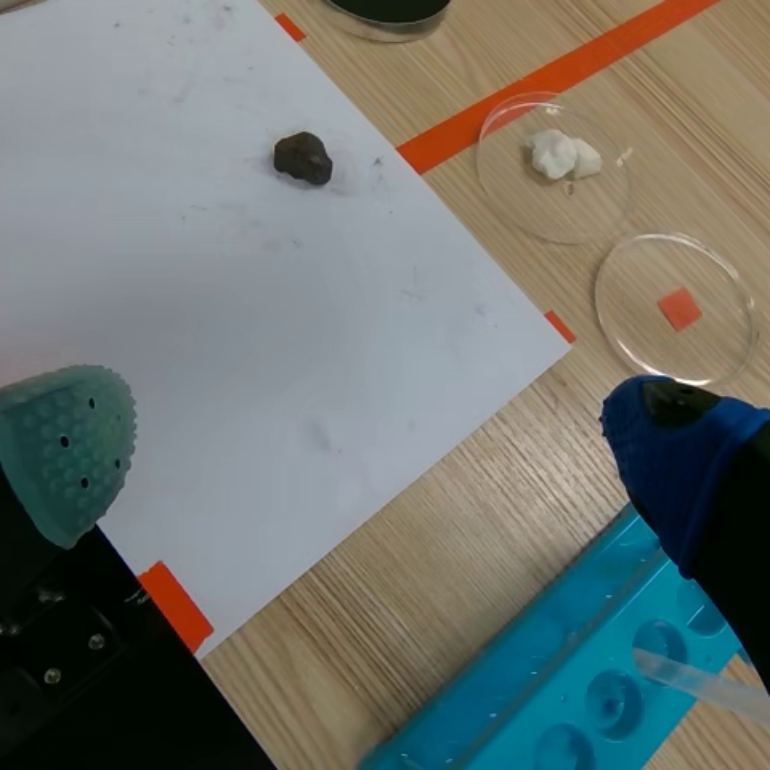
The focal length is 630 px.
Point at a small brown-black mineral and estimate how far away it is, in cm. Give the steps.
Position in the image: (300, 156)
Edges: (277, 146), (332, 166)
Apparent size = √((332 − 277)² + (166 − 146)²) = 59 px
Actual size ≈ 2.8 cm
Distance from the camera = focal length × actual size ÷ apparent size = 630 × 2.8 ÷ 59 = 29.9 cm
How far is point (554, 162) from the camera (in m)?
0.33
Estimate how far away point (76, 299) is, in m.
0.27
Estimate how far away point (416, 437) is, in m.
0.28
